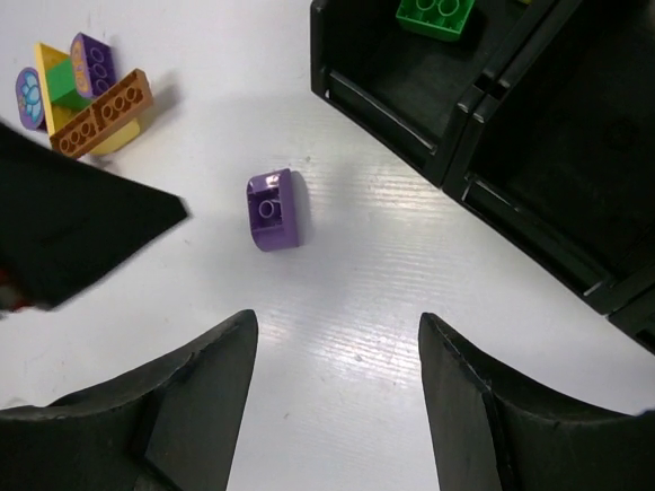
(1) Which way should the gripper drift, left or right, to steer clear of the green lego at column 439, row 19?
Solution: Left.
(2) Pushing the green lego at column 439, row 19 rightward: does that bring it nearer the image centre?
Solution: No.
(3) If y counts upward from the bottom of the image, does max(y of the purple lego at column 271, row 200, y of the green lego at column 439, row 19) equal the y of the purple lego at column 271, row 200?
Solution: No.
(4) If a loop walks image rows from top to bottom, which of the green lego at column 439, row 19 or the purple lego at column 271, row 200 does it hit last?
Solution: The purple lego.
